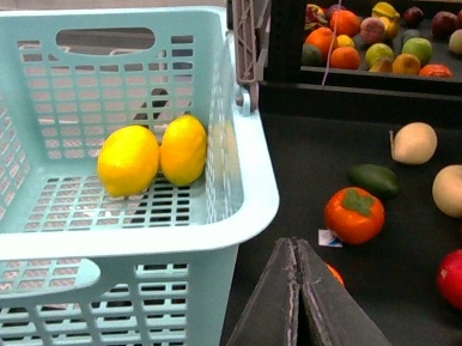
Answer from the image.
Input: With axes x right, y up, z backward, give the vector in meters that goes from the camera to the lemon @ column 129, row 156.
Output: (-0.124, -0.002, -0.506)
